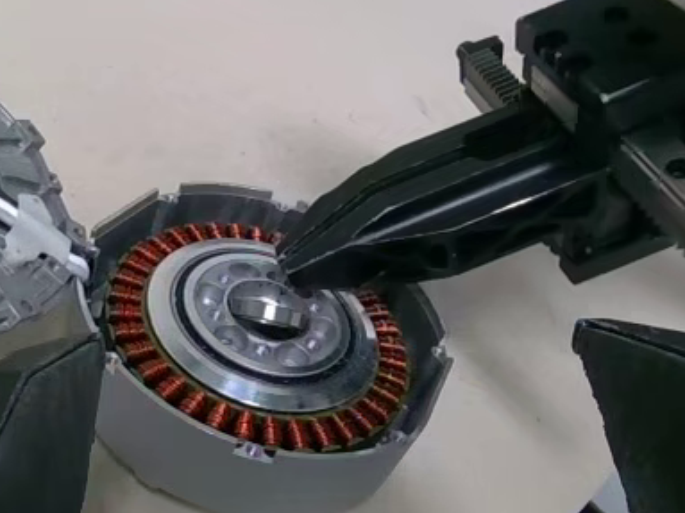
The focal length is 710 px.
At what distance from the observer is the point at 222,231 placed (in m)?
0.175

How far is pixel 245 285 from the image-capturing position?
6.32 inches

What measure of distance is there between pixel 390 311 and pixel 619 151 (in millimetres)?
65

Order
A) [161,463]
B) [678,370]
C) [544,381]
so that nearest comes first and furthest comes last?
[678,370] → [161,463] → [544,381]

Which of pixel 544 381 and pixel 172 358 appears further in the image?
pixel 544 381

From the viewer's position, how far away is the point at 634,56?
0.479 feet

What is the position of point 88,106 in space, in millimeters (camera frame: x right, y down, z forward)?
(-89, -53, 241)

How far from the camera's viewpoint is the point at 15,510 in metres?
0.066

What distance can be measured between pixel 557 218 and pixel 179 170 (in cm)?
12.8

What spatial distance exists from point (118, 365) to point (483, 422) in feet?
0.371

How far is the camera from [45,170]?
0.495 ft

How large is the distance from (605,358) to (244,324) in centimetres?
7.6

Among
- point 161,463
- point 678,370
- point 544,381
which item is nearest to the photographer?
point 678,370

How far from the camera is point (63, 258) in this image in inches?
5.44

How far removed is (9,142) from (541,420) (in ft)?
0.538

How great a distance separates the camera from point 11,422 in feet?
0.221

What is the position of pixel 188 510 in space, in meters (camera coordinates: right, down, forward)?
(-0.032, 0.054, 0.146)

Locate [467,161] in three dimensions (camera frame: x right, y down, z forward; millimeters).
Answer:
(26, -20, 153)

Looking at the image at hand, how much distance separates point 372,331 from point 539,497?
68 mm

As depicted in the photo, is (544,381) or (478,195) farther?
(544,381)

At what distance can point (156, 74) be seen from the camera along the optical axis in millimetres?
276

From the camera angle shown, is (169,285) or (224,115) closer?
(169,285)

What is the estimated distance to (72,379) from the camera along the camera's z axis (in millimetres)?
86
